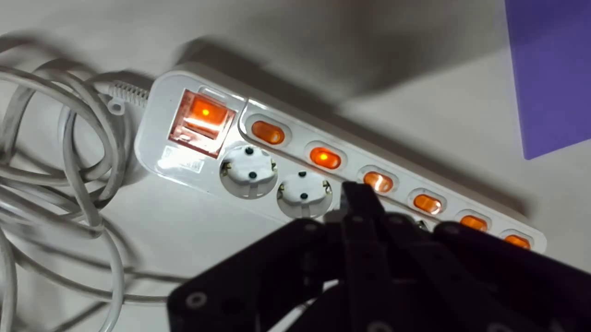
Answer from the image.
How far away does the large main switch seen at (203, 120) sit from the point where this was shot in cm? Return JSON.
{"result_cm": 21.4}
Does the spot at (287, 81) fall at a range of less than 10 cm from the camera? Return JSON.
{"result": false}
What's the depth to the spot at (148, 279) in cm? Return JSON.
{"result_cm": 31.1}
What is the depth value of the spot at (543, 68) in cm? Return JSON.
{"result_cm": 24.4}
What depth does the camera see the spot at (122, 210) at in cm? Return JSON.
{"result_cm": 28.0}
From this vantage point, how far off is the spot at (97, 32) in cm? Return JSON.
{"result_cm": 22.5}
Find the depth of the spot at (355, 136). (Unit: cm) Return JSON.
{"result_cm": 25.3}
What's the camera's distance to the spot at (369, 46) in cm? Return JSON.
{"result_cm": 23.5}
